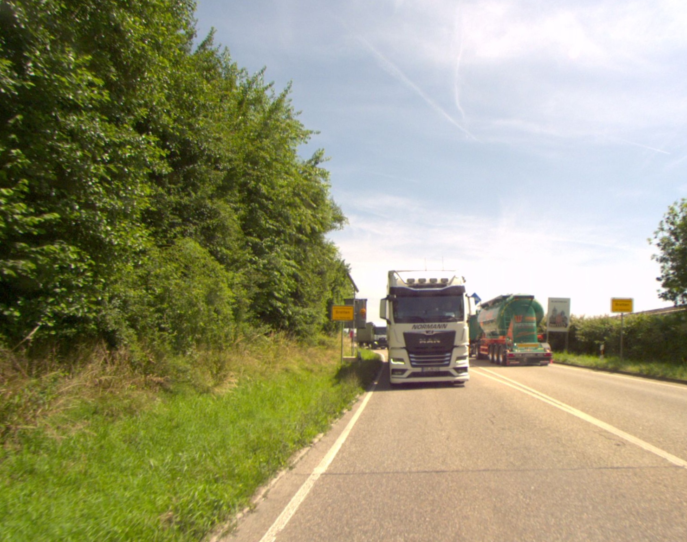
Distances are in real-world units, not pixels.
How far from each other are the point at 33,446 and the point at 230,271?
826 cm

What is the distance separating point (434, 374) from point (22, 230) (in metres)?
9.37

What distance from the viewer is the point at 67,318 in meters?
6.64

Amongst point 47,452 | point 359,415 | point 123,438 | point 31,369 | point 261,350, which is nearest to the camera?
point 47,452

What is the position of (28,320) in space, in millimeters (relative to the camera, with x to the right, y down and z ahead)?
(-4010, 723, 6408)

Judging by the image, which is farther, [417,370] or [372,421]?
[417,370]

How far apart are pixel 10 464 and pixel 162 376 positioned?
313cm

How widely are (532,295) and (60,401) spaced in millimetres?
18484

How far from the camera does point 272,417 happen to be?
8.71 meters

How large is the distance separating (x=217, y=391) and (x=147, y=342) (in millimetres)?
1743

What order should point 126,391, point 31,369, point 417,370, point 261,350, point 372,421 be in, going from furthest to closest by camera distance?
1. point 261,350
2. point 417,370
3. point 372,421
4. point 126,391
5. point 31,369

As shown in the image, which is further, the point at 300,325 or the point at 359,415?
the point at 300,325

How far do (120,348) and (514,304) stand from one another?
16.7m

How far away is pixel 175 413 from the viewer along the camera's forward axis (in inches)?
305

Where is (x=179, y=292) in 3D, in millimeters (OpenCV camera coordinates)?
(-3242, 518, 9563)

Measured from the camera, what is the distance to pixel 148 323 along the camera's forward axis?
8893mm

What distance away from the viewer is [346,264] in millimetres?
35468

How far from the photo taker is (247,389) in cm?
1099

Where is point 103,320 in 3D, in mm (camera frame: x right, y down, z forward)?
(-3867, 901, 7887)

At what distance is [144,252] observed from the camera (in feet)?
28.8

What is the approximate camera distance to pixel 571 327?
2614 cm

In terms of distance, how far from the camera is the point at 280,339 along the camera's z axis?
18.0 m

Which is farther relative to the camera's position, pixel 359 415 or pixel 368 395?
pixel 368 395
